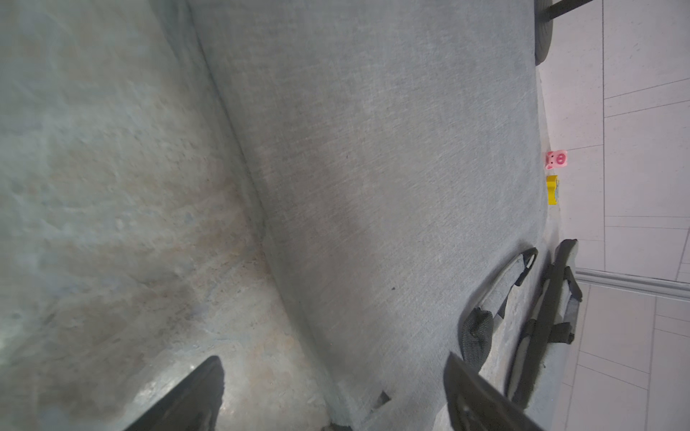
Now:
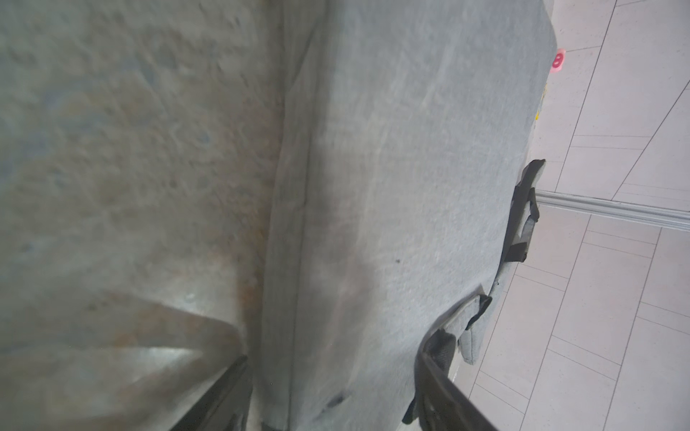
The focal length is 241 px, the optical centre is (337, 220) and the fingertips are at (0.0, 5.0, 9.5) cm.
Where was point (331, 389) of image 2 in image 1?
[373, 392]
